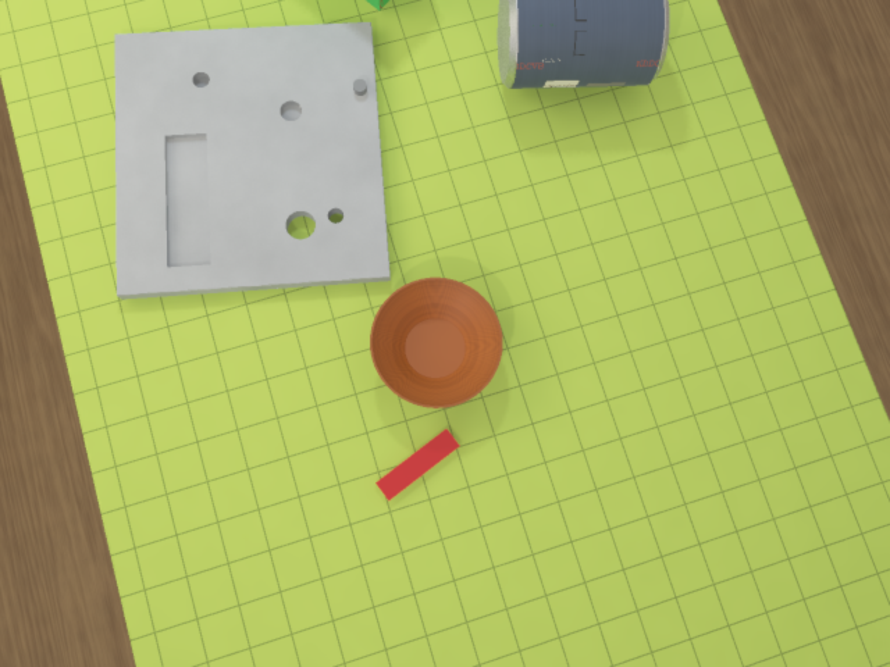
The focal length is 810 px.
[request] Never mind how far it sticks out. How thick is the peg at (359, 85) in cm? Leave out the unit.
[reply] 1.0
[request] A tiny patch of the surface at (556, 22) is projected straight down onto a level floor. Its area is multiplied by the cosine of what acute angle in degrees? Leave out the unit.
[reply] 20
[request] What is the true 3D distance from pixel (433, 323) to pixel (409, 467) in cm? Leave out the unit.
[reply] 10.2
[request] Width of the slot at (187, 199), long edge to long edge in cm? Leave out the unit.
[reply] 3.0
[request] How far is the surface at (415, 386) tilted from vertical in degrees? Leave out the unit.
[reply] 43
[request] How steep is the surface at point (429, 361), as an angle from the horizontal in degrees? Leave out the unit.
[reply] 0
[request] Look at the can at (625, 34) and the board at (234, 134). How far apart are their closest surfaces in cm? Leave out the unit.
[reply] 9.3
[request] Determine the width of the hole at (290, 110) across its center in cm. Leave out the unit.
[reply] 1.6
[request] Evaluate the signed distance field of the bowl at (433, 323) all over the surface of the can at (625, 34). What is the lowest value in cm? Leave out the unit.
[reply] 14.9
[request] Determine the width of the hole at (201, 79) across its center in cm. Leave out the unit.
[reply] 1.2
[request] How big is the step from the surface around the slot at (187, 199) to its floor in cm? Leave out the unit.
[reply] 0.5
